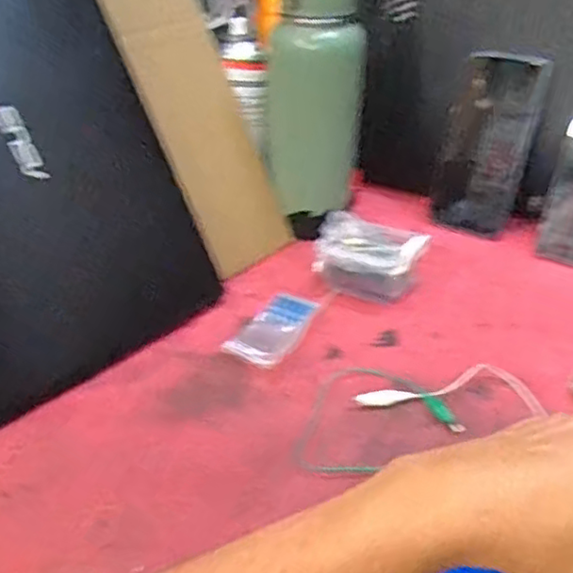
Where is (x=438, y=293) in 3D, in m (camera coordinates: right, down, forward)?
(0.130, 0.006, 0.574)

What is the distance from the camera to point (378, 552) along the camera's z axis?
232 millimetres

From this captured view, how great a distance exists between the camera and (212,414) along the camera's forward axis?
17.88 inches

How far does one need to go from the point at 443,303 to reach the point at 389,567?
351 mm

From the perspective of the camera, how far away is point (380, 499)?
25.1cm

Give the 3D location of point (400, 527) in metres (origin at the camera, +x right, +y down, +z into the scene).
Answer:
(0.041, 0.087, 0.236)

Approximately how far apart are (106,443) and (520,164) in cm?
47.0

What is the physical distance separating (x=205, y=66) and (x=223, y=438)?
1.098ft

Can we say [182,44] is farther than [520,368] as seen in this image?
Yes

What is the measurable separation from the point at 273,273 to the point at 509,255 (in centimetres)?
22.9

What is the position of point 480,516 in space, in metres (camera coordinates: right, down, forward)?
(0.069, 0.082, 0.235)

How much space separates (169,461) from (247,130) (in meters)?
0.354

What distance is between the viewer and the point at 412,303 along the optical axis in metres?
0.558

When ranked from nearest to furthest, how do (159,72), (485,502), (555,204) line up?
(485,502) → (159,72) → (555,204)

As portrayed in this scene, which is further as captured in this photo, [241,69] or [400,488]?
[241,69]

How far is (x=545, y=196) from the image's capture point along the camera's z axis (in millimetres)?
645

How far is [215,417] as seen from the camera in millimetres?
452

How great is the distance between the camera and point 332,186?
0.673 metres

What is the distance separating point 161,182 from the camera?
0.554 metres

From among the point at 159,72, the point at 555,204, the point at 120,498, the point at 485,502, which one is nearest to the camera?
the point at 485,502

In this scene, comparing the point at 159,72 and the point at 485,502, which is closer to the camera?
the point at 485,502

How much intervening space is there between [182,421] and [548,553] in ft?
0.871

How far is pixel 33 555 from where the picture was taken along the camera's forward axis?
1.165 ft
